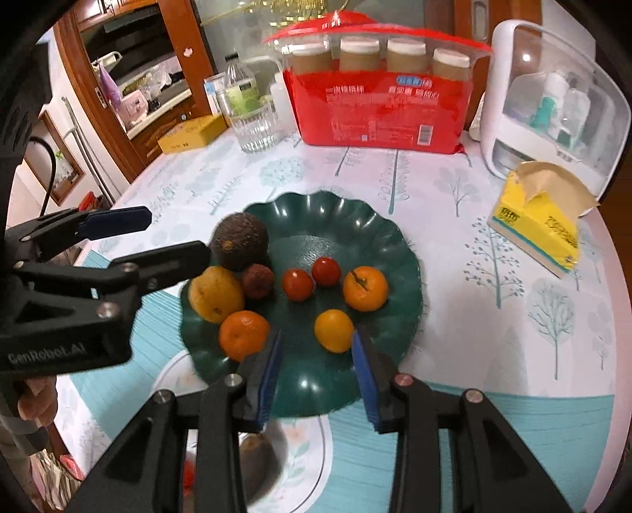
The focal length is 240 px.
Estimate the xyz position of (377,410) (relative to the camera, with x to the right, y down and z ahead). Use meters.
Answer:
(0.021, 0.048, 0.070)

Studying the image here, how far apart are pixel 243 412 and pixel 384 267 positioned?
0.635 feet

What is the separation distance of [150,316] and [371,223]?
0.956ft

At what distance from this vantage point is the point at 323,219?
10.67 inches

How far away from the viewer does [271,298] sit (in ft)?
0.771

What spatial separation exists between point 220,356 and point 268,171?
293 mm

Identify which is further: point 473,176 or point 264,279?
point 473,176

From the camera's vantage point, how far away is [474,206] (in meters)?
0.271

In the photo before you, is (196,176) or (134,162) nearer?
(196,176)

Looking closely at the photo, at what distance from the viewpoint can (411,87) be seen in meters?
0.243

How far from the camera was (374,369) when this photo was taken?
8.7 cm

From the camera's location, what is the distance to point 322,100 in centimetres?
29.3

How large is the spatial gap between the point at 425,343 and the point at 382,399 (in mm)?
146

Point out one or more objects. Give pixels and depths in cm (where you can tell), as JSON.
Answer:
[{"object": "yellow fruit", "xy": [215, 294], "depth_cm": 19.5}, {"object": "dark avocado-like fruit", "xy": [239, 241], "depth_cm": 20.8}, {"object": "small orange", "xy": [334, 330], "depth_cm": 18.4}, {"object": "white cabinet", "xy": [549, 95]}, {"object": "brown lychee", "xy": [258, 280], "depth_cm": 21.5}, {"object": "white plate", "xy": [304, 454], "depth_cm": 16.0}]

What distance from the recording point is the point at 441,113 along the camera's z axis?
26.7 cm

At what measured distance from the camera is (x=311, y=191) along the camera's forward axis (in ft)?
1.052

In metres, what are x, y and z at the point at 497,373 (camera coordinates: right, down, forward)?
(0.171, 0.097, 0.165)

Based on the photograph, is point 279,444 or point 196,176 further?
point 196,176
